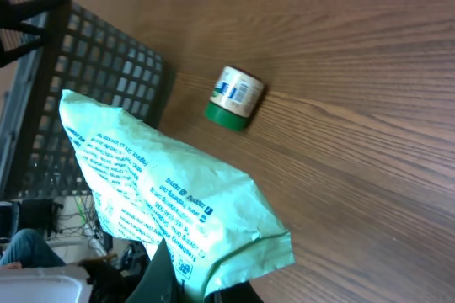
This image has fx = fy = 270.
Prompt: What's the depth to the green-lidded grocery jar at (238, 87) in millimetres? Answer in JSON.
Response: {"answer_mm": 391}

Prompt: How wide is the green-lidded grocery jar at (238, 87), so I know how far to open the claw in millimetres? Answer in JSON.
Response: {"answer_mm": 64}

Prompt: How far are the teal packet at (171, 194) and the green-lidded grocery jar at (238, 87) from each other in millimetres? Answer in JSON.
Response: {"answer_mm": 332}

